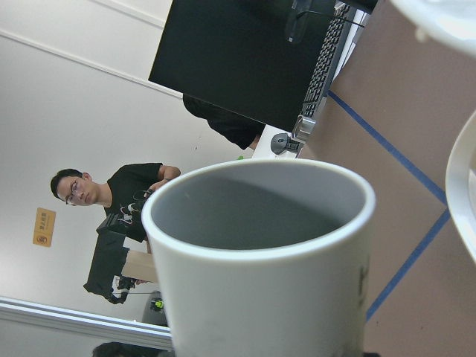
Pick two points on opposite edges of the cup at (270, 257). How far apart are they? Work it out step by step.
Physical size ≈ 6.4 cm
Edges: (153, 257), (368, 257)
Size in pixels = 368 - 153 = 215 px
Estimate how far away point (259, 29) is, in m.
0.69
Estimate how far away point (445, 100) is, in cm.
39.1
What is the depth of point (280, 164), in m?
0.14
